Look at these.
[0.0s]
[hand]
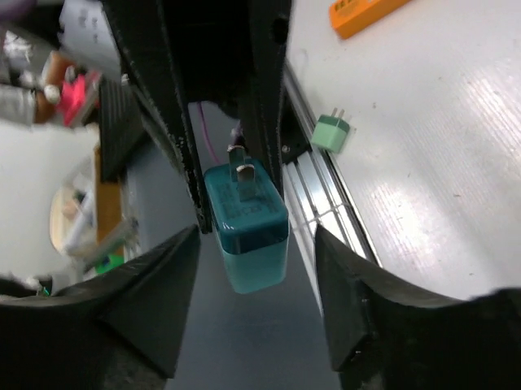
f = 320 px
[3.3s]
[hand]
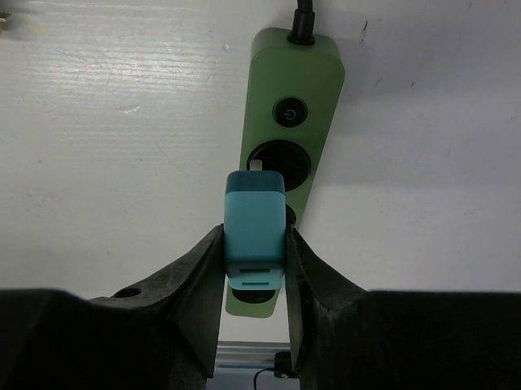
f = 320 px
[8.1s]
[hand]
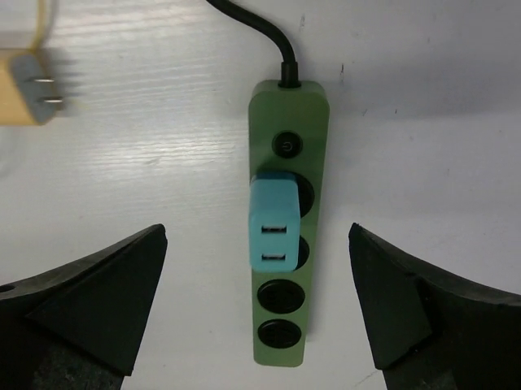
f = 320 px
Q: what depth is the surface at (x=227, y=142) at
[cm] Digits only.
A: 21.6
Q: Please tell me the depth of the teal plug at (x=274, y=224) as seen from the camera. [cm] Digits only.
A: 15.4
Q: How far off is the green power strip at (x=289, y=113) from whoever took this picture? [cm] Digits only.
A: 17.5
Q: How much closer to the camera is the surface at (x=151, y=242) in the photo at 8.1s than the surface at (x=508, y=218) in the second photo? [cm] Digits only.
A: 11.8
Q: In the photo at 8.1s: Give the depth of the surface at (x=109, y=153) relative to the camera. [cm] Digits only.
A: 22.5
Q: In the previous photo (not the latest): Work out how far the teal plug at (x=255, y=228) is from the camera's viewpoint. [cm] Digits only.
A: 13.4
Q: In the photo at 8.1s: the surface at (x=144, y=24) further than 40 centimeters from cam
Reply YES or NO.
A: NO
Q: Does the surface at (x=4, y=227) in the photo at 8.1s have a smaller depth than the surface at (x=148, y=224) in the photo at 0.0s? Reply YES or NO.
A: YES
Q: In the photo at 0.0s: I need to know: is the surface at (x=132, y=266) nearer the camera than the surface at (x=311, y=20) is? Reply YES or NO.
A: YES
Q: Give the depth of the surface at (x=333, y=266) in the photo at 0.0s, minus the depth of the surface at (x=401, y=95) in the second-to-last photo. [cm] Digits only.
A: -8.6
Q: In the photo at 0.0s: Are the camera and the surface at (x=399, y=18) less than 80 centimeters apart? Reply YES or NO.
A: YES
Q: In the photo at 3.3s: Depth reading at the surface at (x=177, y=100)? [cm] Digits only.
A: 19.0
